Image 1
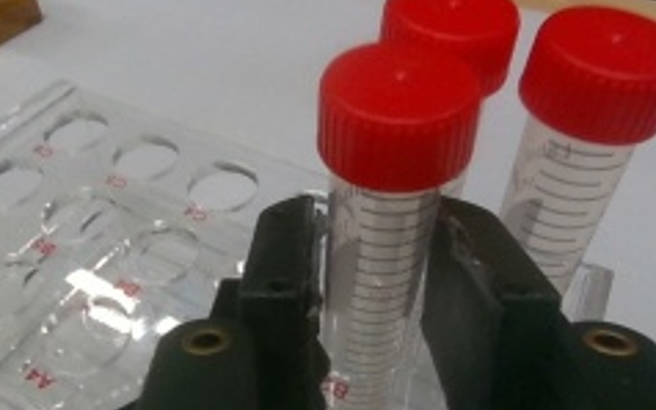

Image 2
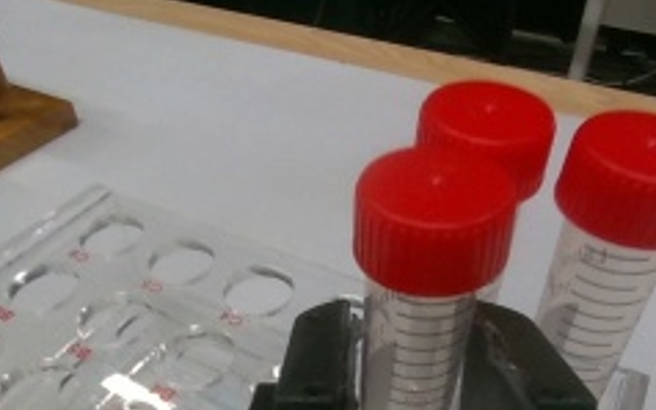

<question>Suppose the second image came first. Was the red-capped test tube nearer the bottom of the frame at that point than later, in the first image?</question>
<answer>Yes.</answer>
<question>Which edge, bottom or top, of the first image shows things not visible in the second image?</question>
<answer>Bottom.</answer>
